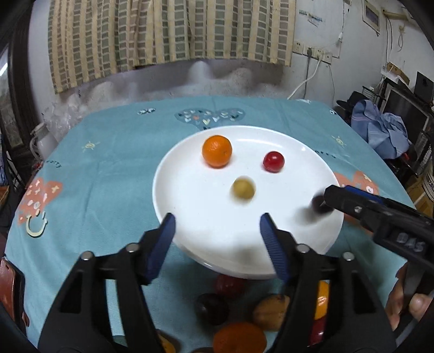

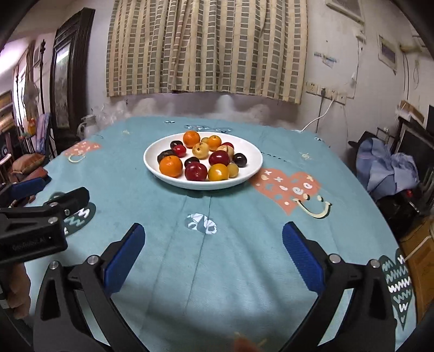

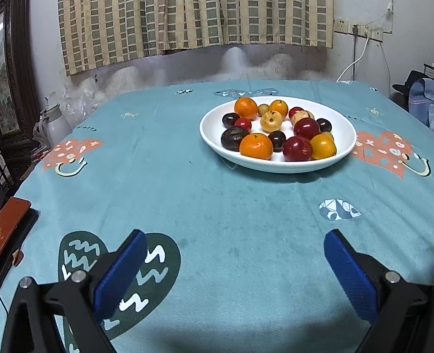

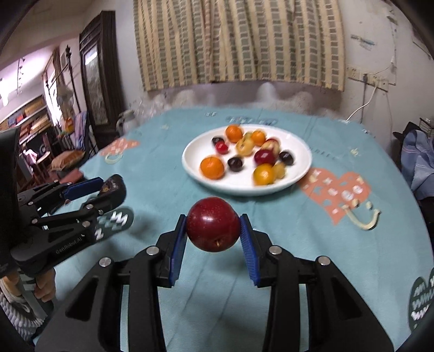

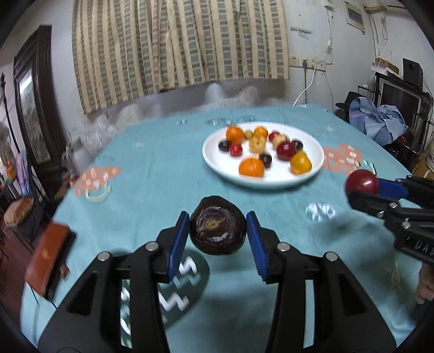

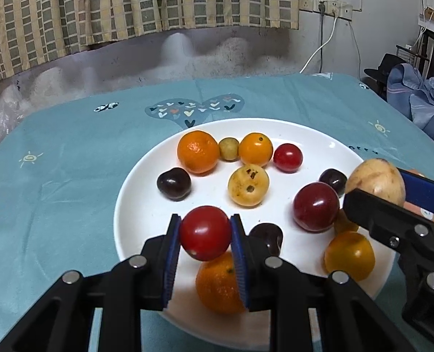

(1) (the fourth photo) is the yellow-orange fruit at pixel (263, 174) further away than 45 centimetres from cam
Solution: No.
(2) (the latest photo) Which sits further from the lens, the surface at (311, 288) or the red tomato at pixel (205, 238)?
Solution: The red tomato at pixel (205, 238).
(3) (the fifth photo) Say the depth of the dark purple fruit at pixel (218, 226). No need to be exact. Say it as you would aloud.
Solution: Twelve centimetres.
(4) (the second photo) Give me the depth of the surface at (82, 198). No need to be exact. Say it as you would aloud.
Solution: Eleven centimetres.
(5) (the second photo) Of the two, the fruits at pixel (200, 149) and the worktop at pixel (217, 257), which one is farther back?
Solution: The fruits.
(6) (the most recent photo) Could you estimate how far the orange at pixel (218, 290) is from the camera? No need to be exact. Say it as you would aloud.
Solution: Twelve centimetres.
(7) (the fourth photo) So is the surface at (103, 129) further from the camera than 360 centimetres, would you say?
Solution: No.
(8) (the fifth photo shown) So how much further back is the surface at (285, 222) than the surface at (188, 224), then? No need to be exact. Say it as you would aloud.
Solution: Ten centimetres.
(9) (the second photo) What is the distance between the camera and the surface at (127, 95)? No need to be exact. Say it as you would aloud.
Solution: One hundred twelve centimetres.
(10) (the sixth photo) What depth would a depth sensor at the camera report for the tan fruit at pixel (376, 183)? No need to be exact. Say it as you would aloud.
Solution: Nine centimetres.
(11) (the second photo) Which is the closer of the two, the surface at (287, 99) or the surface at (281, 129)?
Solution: The surface at (281, 129).
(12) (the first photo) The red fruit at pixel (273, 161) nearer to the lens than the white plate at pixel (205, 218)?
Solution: No.
